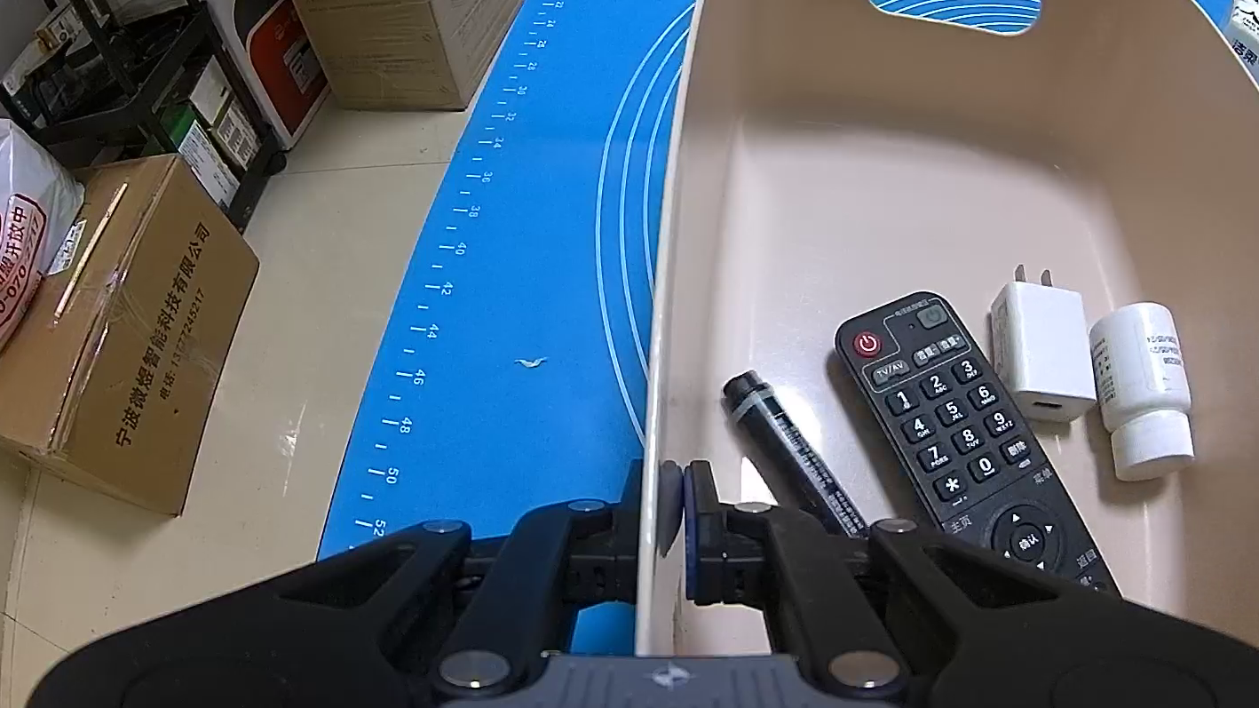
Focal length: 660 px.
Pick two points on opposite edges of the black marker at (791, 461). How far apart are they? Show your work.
Actual size ~ 1.9 cm
Edges: (766, 479), (812, 447)
Size in pixels = sqrt((812 - 766)**2 + (479 - 447)**2) = 56 px
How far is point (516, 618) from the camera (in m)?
0.067
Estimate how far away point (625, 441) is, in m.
0.225
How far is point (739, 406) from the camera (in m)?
0.216
